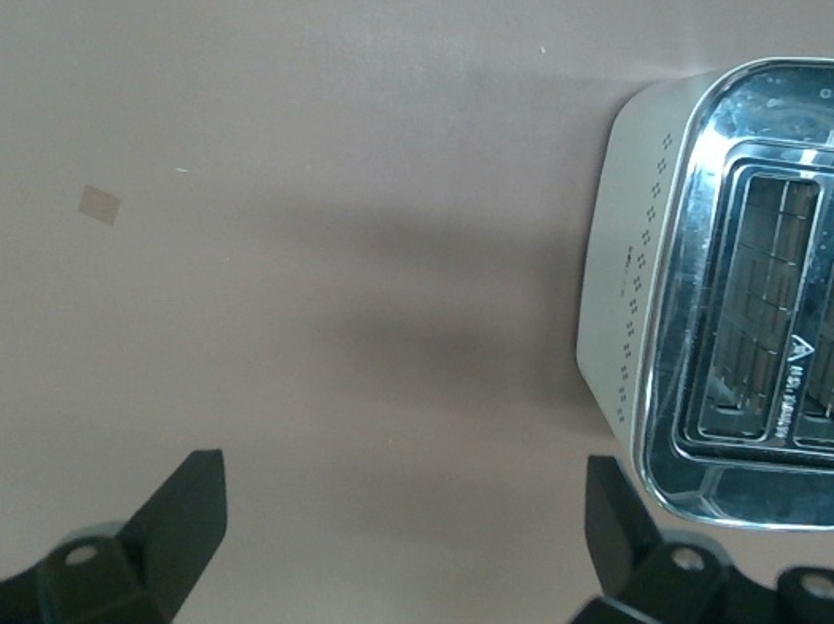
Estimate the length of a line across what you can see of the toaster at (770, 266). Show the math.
True size ≈ 24.6 cm
Endpoints: (743, 526), (793, 59)
Size in the image = √((793 - 743)² + (526 - 59)²) = 470 px
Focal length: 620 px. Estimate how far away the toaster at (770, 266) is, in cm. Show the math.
Distance from the camera = focal length · true size / size in the image = 620 · 24.6 / 470 = 32.5 cm
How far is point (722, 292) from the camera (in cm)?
31.0
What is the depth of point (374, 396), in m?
0.51
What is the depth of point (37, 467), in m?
0.53
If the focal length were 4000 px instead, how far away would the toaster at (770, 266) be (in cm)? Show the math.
Distance from the camera = focal length · true size / size in the image = 4000 · 24.6 / 470 = 209.4 cm
